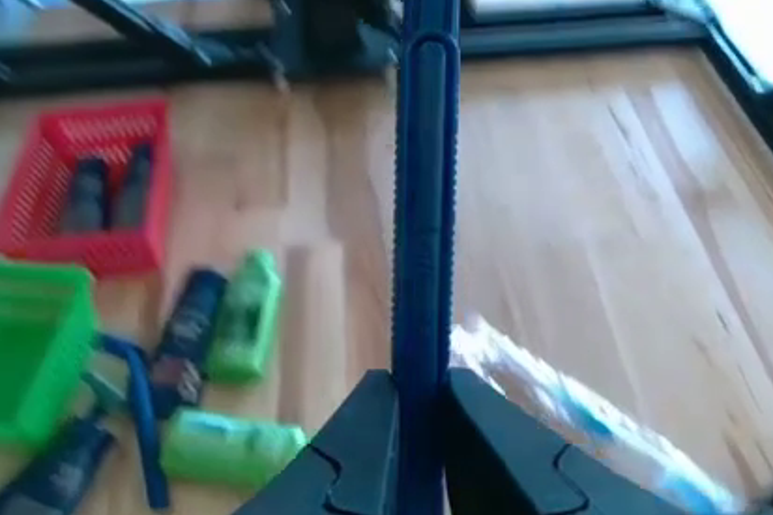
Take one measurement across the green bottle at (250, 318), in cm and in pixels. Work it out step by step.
Actual size ≈ 3.9 cm
Edges: (219, 311), (275, 325)
Size in pixels = √((275 − 219)² + (325 − 311)²) = 58 px
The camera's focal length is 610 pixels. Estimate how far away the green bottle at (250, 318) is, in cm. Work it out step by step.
Depth = focal length × actual size / size in pixels = 610 × 3.9 / 58 = 41.0 cm
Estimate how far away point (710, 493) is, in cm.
32.2
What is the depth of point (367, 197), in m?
0.49
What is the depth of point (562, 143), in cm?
52.1
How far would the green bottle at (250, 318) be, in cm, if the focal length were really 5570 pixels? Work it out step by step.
Depth = focal length × actual size / size in pixels = 5570 × 3.9 / 58 = 374.5 cm
